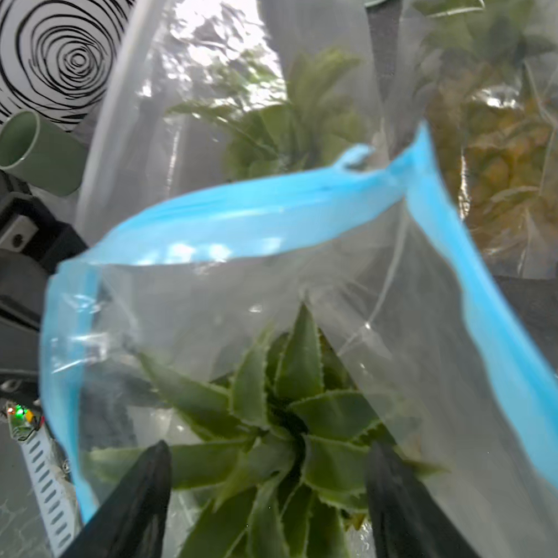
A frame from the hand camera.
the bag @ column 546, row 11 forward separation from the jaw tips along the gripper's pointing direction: 19 centimetres
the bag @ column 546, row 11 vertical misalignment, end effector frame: 11 centimetres up
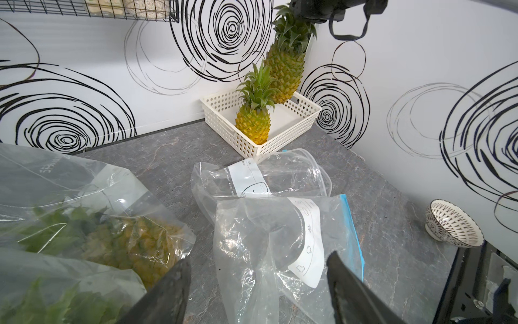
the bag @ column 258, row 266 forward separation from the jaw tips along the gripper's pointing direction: 10 centimetres
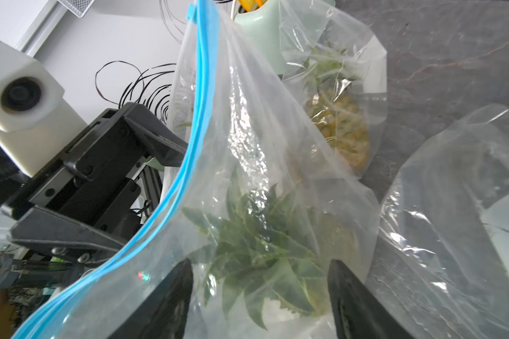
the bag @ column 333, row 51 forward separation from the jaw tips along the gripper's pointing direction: 25 centimetres
